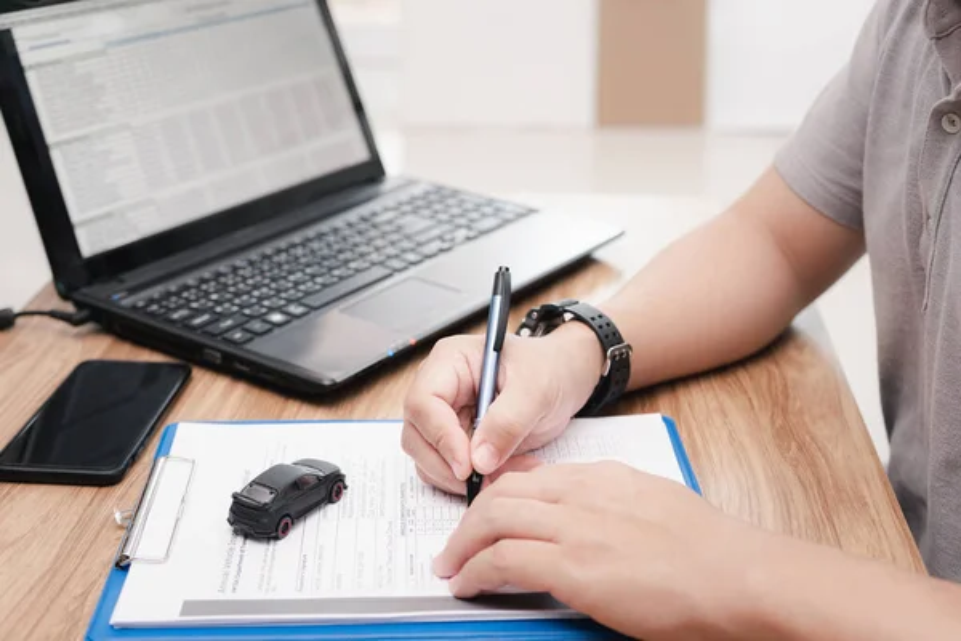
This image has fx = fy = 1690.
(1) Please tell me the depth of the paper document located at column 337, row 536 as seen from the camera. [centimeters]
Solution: 88.3 cm
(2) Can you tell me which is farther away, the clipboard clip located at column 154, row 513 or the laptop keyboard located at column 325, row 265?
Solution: The laptop keyboard
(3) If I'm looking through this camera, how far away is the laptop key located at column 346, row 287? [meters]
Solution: 1.142 m
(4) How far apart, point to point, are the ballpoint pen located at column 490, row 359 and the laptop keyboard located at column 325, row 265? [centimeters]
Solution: 24.8 cm
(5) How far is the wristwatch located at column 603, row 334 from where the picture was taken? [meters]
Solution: 1.048 m
